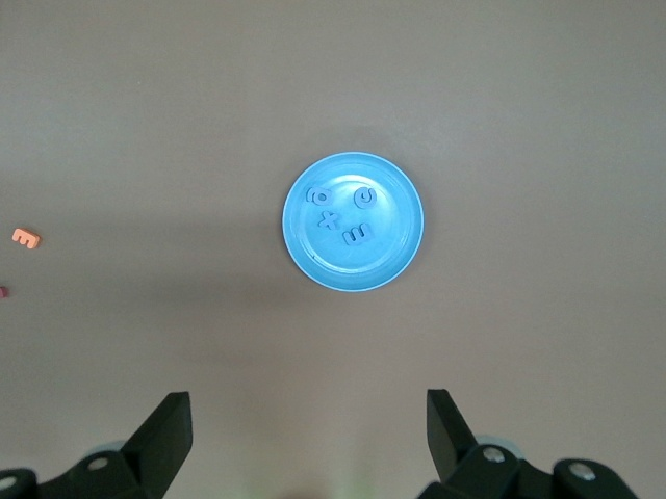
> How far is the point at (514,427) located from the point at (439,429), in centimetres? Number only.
62.1
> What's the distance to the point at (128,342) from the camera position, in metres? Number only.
0.624
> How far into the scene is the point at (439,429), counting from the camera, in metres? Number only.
0.129
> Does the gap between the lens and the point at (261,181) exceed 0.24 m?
yes
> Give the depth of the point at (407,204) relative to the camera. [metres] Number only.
0.571
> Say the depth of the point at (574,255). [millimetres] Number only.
593
